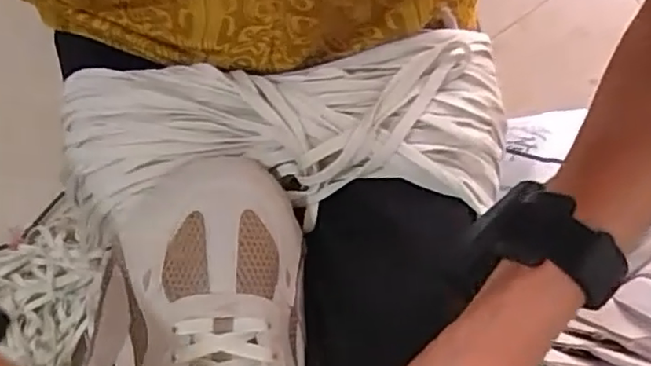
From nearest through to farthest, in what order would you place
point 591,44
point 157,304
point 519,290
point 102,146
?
point 519,290 → point 157,304 → point 102,146 → point 591,44

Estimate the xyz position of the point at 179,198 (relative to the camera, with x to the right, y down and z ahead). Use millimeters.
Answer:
(-86, 9, 360)

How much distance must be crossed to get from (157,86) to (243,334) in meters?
0.160

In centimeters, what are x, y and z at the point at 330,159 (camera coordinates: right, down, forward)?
(0.3, -1.4, 38.0)

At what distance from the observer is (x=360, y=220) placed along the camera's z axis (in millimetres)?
382

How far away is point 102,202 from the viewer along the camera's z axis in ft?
1.263

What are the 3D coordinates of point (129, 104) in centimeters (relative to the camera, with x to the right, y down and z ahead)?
(-12.2, -4.8, 37.9)

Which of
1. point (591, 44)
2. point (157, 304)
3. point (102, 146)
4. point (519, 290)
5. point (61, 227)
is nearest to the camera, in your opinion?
point (519, 290)

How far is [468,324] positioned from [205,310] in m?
0.145

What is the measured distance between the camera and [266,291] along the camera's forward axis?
1.163 feet

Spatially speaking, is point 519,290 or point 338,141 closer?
point 519,290

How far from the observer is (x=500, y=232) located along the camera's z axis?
0.991 feet

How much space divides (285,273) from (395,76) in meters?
0.137

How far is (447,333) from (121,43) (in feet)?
0.896

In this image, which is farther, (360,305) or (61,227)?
(61,227)

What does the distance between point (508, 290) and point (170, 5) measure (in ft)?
0.874

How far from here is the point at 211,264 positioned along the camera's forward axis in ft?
1.128

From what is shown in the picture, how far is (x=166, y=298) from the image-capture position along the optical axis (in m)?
0.344

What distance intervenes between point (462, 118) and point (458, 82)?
0.077ft

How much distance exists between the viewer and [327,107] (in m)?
0.382

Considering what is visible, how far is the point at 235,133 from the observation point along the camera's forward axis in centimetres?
38.1

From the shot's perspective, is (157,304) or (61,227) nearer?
(157,304)

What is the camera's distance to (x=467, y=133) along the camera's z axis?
0.391 metres
